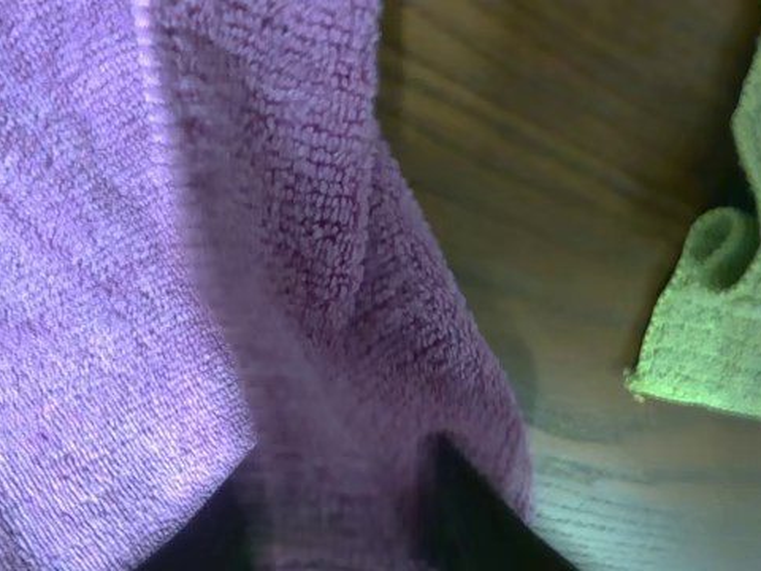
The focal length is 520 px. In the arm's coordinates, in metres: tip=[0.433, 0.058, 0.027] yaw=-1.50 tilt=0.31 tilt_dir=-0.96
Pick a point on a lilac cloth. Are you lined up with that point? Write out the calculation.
Lilac cloth: at (149, 284)
Going straight down, the gripper lands at: (310, 389)
Error right in the picture: about -0.035 m
Error up in the picture: about 0.030 m
Picture right, in the arm's axes = (cos(yaw), sin(yaw)) = (cos(-1.50), sin(-1.50)) = (0.071, -0.997)
Picture up, in the arm's axes = (-sin(yaw), cos(yaw)) = (0.997, 0.071)
Move = error right * picture right + error up * picture up = -0.035 * (0.071, -0.997) + 0.030 * (0.997, 0.071) = (0.027, 0.037) m
Target = tip + move = (0.433, 0.058) + (0.027, 0.037) = (0.460, 0.095) m
Length of the move = sqrt(0.027^2 + 0.037^2) = 0.046 m
Lined up (within 0.02 m)? 0.046 >= 0.02, so no
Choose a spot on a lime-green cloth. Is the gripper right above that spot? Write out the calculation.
Lime-green cloth: at (752, 340)
Going straight down, the gripper lands at: (310, 389)
Error right in the picture: about 0.135 m
Error up in the picture: about 0.001 m
Picture right, in the arm's axes = (cos(yaw), sin(yaw)) = (cos(-1.50), sin(-1.50)) = (0.071, -0.997)
Picture up, in the arm's axes = (-sin(yaw), cos(yaw)) = (0.997, 0.071)
Move = error right * picture right + error up * picture up = 0.135 * (0.071, -0.997) + 0.001 * (0.997, 0.071) = (0.011, -0.135) m
Target = tip + move = (0.433, 0.058) + (0.011, -0.135) = (0.444, -0.077) m
Length of the move = sqrt(0.011^2 + (-0.135)^2) = 0.135 m
Lined up (within 0.02 m)? 0.135 >= 0.02, so no
